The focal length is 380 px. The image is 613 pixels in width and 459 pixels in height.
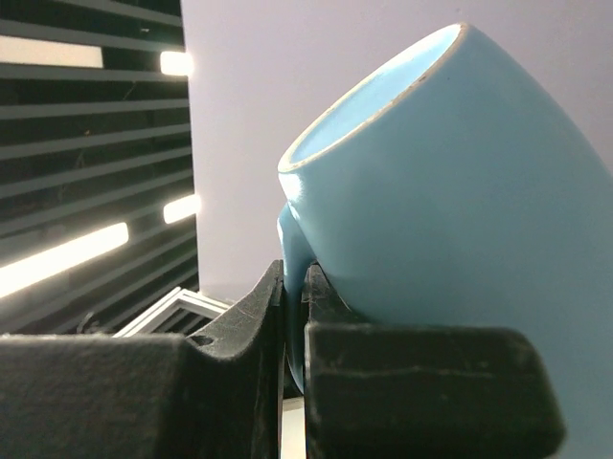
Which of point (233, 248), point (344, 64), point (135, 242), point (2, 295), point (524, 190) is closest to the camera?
point (524, 190)

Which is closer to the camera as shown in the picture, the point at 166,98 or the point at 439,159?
the point at 439,159

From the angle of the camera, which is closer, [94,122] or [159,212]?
[94,122]

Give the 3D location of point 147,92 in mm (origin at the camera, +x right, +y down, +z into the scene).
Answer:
(-1042, -847, 2350)

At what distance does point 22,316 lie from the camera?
6.086 ft

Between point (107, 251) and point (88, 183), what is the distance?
419mm

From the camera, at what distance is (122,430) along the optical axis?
0.095 ft

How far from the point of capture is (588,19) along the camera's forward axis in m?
0.427

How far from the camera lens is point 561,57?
450mm

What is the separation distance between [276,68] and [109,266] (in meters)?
2.094

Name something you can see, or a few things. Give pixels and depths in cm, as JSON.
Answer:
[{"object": "mug", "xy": [449, 191], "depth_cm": 9.1}]

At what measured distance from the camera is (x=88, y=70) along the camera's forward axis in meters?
1.957

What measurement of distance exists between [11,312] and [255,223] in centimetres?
177.4

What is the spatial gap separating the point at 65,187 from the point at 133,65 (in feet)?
2.648

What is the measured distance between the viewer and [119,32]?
2081 millimetres

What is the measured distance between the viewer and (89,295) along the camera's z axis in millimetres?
2159

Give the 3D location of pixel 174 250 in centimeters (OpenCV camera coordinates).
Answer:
(-100.0, 16.8, 270.6)

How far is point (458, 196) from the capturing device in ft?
0.299
